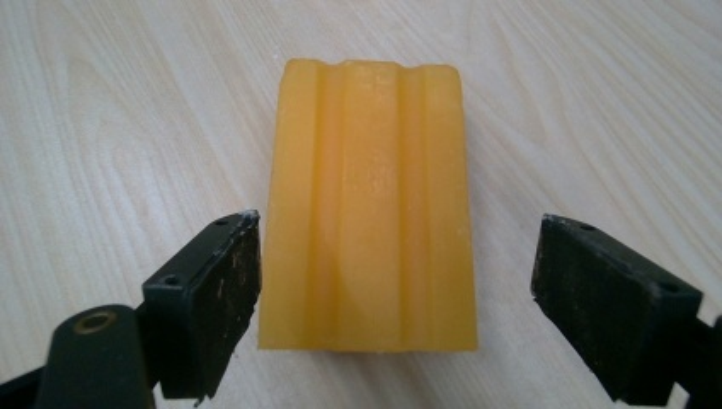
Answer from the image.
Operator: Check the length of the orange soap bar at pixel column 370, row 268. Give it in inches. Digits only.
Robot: 4.2
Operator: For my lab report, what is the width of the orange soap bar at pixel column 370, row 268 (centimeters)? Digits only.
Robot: 7.0
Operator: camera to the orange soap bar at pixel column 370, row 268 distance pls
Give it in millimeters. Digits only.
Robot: 125
